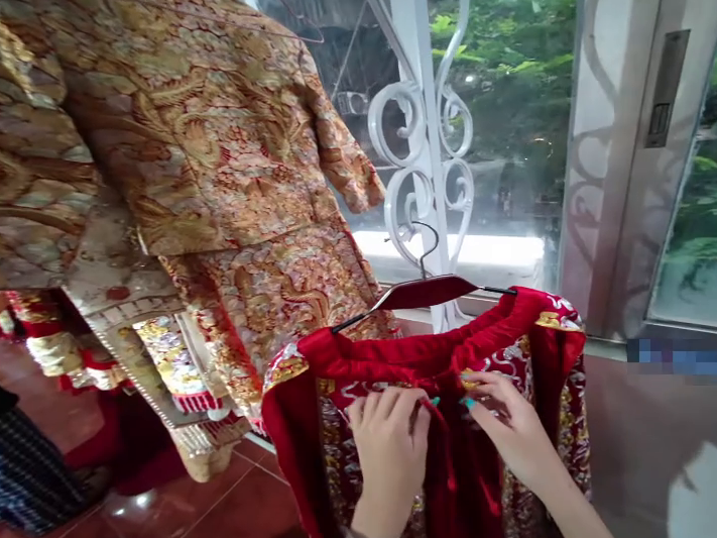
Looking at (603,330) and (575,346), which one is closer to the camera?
(575,346)

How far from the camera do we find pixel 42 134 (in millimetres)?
346

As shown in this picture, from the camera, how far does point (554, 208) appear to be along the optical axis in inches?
22.65

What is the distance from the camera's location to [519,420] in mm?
318

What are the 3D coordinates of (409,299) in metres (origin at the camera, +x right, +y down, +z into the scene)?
(0.058, 0.044, 0.366)

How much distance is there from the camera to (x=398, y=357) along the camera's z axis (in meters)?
0.427

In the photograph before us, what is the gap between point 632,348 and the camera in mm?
615

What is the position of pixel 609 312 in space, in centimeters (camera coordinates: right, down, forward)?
(52.1, 12.1, 63.4)

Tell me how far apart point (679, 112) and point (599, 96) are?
108 millimetres

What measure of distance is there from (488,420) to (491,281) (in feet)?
1.448

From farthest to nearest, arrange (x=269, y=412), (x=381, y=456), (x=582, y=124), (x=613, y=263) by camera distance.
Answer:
1. (x=613, y=263)
2. (x=582, y=124)
3. (x=269, y=412)
4. (x=381, y=456)

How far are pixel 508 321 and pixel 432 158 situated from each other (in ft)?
0.896

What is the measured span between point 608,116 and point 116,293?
0.811 meters

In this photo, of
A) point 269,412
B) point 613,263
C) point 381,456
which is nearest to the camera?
point 381,456

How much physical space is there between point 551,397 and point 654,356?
305mm

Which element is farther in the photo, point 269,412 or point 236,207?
point 236,207

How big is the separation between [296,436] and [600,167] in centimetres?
67.7

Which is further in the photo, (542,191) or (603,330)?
(603,330)

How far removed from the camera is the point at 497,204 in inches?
24.22

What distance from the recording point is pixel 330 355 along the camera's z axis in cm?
37.3

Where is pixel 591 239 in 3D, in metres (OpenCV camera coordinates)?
(0.430, -0.072, 0.553)

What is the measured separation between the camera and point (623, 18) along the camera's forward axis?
346 millimetres

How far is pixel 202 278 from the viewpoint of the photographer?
50.4 centimetres
